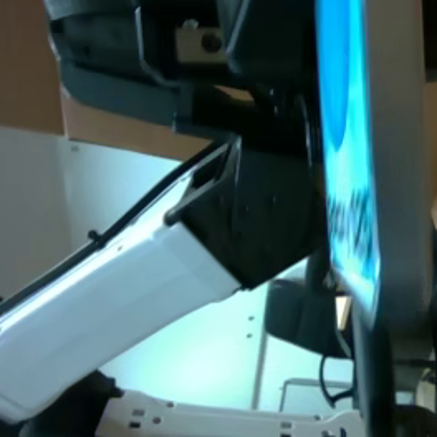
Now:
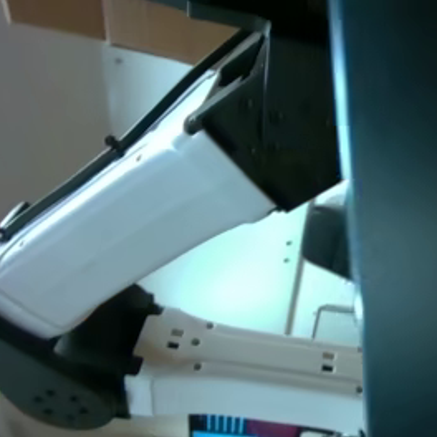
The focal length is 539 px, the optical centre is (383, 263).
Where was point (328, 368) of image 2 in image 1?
[287, 436]
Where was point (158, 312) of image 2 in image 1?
[119, 394]
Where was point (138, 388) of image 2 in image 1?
out of view
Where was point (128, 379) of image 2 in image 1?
out of view
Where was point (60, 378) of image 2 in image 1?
out of view
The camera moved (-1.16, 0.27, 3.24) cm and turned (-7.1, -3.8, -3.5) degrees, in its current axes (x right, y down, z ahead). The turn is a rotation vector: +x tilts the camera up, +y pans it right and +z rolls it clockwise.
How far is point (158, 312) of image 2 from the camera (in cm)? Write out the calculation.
Same point in image 1: (119, 394)
Lens distortion: small
Without the rotation = (119, 394) rotated by (7.1, 3.8, 3.5) degrees = (162, 308)
Parallax in x = 162 - 158 = 4 px, too small to triangulate
Depth by eye: about 36.9 cm
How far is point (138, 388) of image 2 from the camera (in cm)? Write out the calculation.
Same point in image 1: out of view, so can't triangulate
Depth by eye: about 34.1 cm
